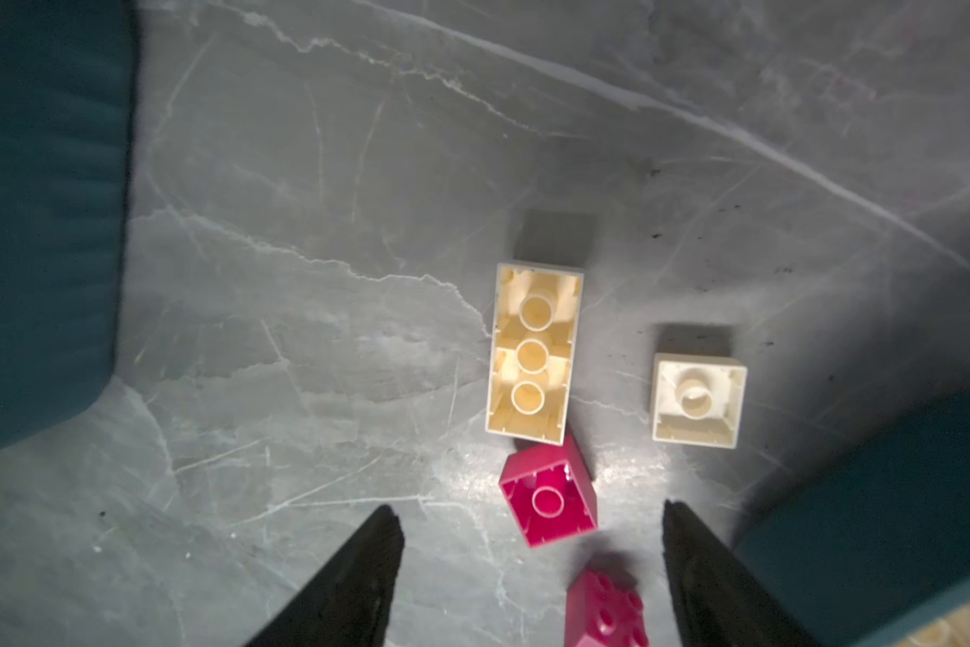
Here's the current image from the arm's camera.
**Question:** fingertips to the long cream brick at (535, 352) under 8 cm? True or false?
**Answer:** true

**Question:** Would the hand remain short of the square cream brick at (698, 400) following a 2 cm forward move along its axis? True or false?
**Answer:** true

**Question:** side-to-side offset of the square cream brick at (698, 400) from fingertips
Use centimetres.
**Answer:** right 7.0 cm

